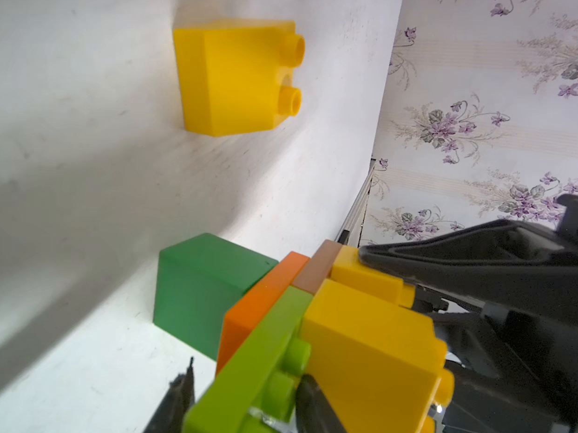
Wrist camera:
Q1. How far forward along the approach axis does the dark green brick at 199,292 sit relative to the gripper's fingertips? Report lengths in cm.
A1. 3.3 cm.

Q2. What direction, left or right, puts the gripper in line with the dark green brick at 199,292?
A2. Left.

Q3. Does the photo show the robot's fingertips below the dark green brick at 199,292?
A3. Yes.

